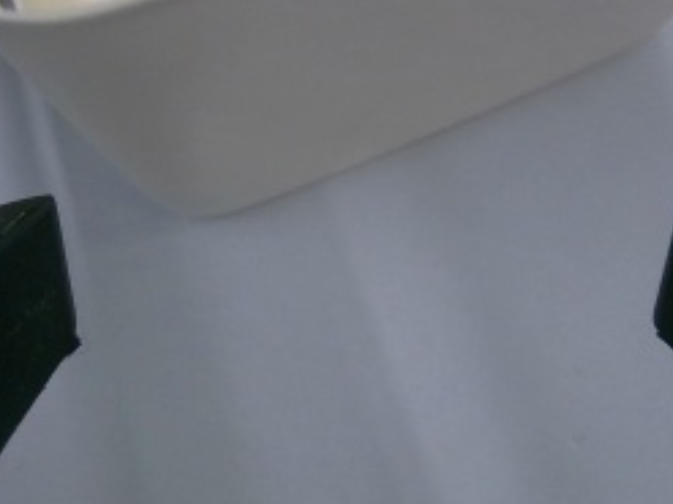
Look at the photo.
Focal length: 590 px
### Does the surface at column 31, row 110 lie beyond 0.2 meters of the camera? Answer in JSON.
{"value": true}

### How far back from the lens is the surface at column 148, row 336? Measure in m. Roughly is fine. Answer in JSON.
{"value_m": 0.23}

### What's the z-distance of the bin at column 317, row 50 from the camera? Measure in m. Roughly is fine. Answer in JSON.
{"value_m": 0.15}

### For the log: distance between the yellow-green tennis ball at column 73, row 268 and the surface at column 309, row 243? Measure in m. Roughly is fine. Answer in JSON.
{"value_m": null}

